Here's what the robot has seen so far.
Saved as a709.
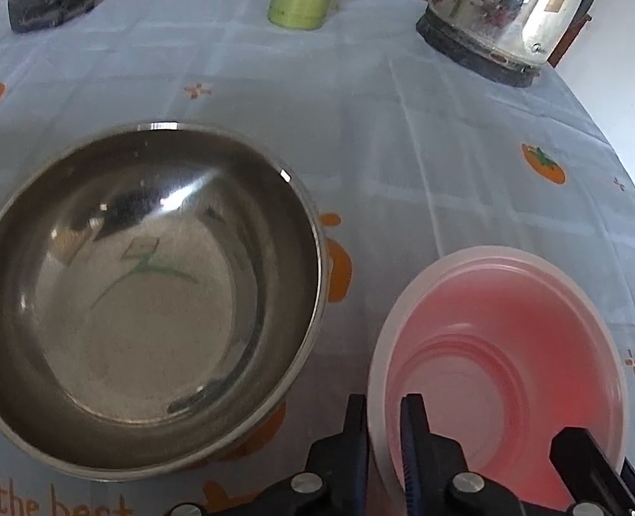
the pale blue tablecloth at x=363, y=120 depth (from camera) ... 10.5 inches.
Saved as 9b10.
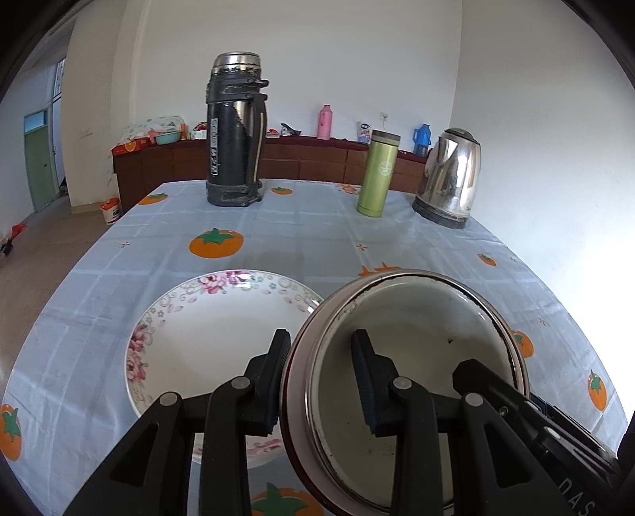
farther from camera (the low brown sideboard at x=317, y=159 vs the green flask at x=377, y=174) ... The low brown sideboard.
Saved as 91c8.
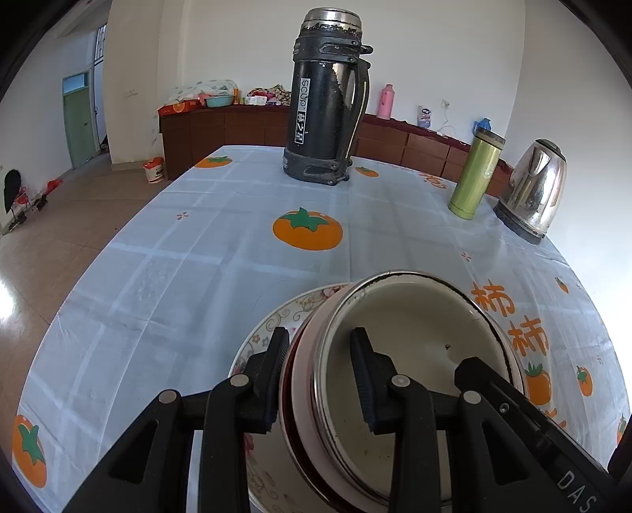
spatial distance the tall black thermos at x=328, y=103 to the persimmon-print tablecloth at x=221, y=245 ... 11.0 inches.
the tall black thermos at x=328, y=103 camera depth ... 12.7 inches.
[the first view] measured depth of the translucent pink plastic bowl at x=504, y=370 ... 6.2 inches.
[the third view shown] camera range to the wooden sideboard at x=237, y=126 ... 71.7 inches.
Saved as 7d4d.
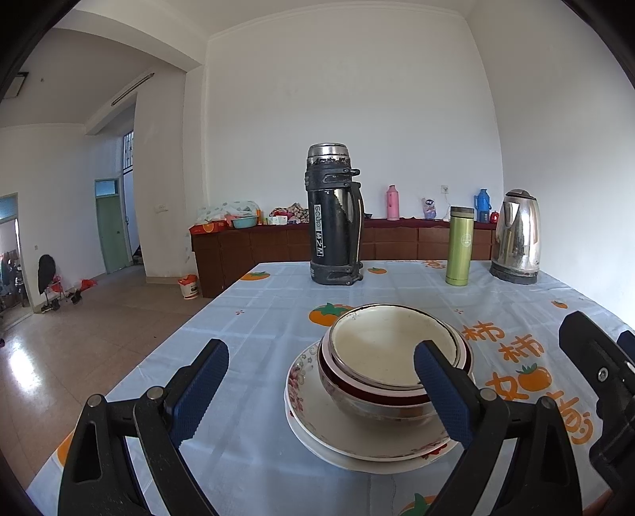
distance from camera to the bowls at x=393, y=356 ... 7.4 inches.
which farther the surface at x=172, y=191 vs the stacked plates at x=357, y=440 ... The surface at x=172, y=191.
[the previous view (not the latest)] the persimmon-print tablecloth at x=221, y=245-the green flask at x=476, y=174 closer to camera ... The persimmon-print tablecloth.
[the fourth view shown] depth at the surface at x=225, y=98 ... 93.5 inches.
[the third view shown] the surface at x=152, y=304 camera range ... 7.7 inches.
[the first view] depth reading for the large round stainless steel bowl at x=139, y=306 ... 5.5 inches.
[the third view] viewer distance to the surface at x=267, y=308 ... 8.3 inches.
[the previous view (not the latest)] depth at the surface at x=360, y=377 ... 3.5 inches.
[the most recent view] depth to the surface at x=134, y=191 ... 116.3 inches.
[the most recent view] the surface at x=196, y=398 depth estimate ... 2.8 inches.
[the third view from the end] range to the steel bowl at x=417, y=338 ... 4.8 inches.
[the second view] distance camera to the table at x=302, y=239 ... 15.6 inches.
